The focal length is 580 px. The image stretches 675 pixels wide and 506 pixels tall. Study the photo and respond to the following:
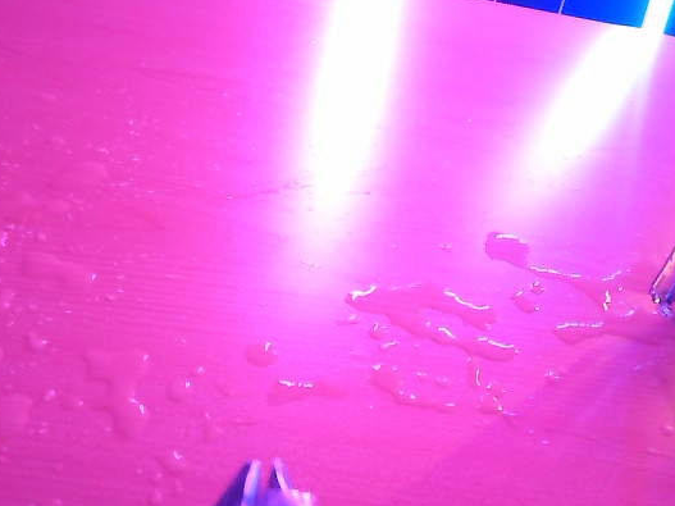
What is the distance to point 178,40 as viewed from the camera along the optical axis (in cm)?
52.2

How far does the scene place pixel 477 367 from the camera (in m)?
0.28

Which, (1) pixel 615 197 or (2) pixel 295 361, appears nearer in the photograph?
(2) pixel 295 361

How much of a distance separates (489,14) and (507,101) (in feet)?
0.91

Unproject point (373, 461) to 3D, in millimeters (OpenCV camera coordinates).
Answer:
(14, 82, 230)

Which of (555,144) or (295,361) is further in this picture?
(555,144)

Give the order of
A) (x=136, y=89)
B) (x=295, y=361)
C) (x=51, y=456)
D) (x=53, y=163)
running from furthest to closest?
1. (x=136, y=89)
2. (x=53, y=163)
3. (x=295, y=361)
4. (x=51, y=456)

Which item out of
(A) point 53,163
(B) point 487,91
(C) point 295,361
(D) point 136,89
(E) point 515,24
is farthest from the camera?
(E) point 515,24

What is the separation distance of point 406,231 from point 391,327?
0.09m

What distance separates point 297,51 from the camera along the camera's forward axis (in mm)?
550

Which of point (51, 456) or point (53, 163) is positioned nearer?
point (51, 456)

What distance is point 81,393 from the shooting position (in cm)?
22.9

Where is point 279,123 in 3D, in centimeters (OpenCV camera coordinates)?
(-4.3, -9.7, 43.5)

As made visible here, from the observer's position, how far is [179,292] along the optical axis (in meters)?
0.28

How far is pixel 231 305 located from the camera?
0.920ft

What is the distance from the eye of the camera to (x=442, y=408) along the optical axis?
257mm

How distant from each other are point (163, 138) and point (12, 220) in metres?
0.12

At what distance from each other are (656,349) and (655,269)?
0.252 feet

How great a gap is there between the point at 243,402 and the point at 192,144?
0.21 m

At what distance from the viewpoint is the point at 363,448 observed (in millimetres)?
233

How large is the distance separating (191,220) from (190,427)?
134 millimetres

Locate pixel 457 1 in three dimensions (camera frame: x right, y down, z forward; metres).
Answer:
(0.159, -0.333, 0.780)

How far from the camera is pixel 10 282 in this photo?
26.7 cm
